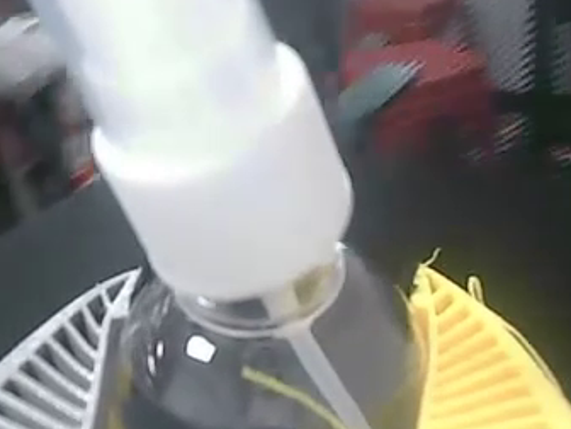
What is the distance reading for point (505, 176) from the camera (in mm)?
496

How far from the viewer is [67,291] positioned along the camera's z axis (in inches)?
18.30

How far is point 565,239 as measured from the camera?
1.376ft

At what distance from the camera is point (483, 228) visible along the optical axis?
1.453ft

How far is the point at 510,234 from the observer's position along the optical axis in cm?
43.2

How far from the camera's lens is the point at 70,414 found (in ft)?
0.319

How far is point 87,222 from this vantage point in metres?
0.544

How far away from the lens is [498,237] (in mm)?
433
